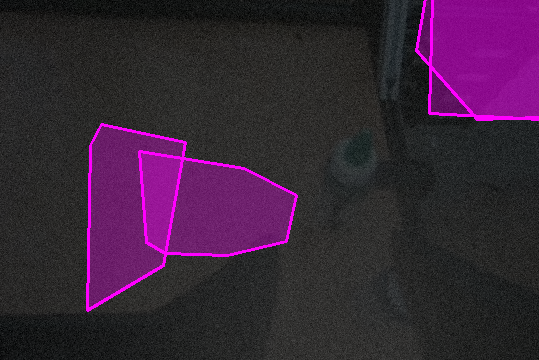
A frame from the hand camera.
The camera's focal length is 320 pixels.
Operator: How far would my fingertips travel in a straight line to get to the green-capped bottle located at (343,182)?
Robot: 8.6 cm
